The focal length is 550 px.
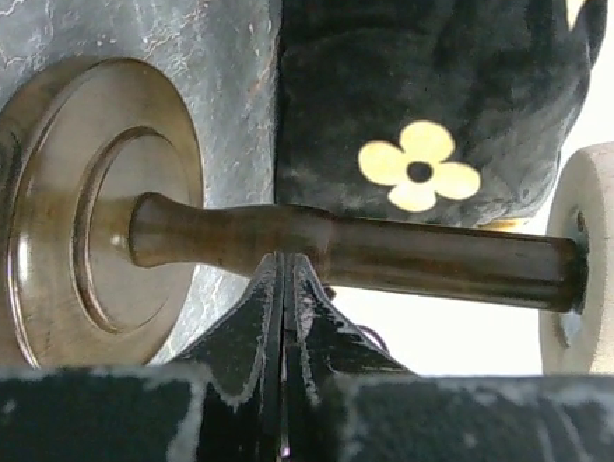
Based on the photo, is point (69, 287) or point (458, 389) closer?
point (458, 389)

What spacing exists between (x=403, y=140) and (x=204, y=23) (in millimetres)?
209

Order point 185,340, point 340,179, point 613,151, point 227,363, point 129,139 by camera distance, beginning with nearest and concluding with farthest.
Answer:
1. point 227,363
2. point 613,151
3. point 129,139
4. point 185,340
5. point 340,179

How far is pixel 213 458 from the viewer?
4.2 cm

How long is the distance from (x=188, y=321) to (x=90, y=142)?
0.648ft

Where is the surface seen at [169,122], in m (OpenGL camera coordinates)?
(-0.068, 0.054, -0.264)

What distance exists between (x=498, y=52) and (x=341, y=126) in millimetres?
143

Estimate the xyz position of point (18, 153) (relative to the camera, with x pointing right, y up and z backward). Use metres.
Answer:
(-0.098, 0.026, -0.180)

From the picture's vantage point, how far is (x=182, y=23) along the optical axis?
0.32m

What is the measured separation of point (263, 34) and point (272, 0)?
0.116 ft

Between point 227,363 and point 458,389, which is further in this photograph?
point 227,363

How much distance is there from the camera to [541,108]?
0.46 m

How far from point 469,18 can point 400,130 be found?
0.348 ft

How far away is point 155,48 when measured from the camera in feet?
0.95

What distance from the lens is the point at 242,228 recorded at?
21.4 centimetres

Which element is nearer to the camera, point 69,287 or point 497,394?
point 497,394

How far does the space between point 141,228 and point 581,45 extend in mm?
398

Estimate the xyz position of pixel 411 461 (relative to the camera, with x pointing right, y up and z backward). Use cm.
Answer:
(0.6, -1.3, -3.2)

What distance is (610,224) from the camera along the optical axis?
167 mm

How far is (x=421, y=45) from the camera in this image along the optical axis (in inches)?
17.30

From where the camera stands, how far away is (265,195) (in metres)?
0.51

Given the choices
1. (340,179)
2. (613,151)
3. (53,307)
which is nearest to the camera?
(613,151)

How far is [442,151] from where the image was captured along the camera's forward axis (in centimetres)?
48.0
